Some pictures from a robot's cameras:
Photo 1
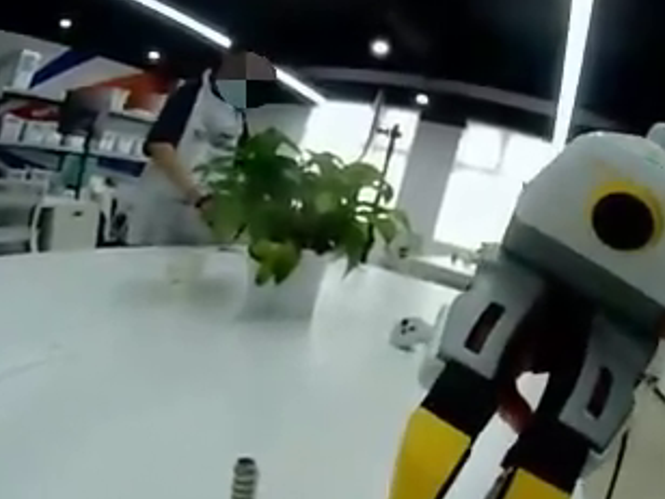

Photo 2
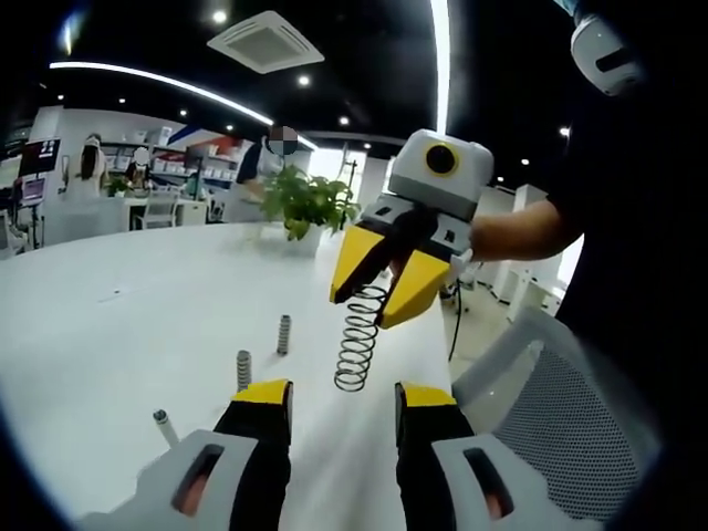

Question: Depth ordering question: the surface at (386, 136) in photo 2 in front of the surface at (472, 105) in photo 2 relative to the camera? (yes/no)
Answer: no

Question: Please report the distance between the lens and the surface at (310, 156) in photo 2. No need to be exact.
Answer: 501 cm

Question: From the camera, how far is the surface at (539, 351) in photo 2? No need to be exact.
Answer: 21 cm

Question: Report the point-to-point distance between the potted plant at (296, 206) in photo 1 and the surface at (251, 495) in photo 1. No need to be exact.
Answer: 60 cm

